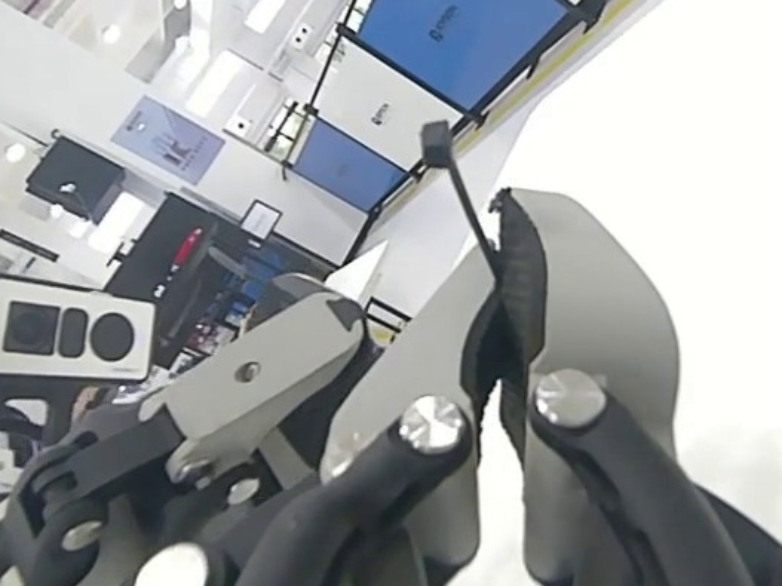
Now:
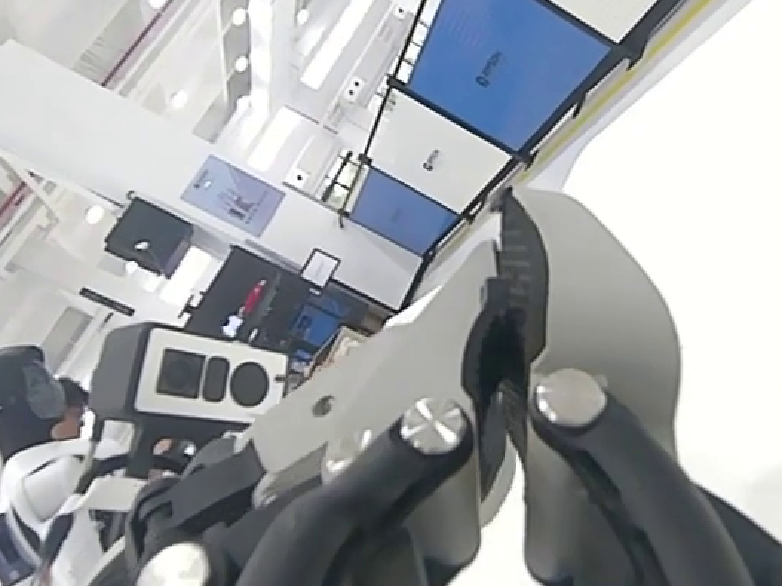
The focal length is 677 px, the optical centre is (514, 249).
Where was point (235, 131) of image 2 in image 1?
[172, 72]
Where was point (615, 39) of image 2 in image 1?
[572, 0]
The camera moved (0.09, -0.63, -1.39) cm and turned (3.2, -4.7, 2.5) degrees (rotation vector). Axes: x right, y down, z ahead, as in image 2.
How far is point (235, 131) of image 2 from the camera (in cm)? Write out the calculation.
Same point in image 1: (172, 72)
Lens distortion: small
Without the rotation = (172, 72) rotated by (-3.2, 4.7, -2.5) degrees = (237, 131)
Parallax in x = 237 - 235 = 2 px, too small to triangulate
Depth by eye ≈ 621.1 cm
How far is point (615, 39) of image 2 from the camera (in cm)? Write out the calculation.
Same point in image 1: (572, 0)
Lens distortion: small
Without the rotation = (572, 0) rotated by (-3.2, 4.7, -2.5) degrees = (617, 36)
Parallax in y = 36 - 39 = -3 px, too small to triangulate
Depth by eye ≈ 299.1 cm
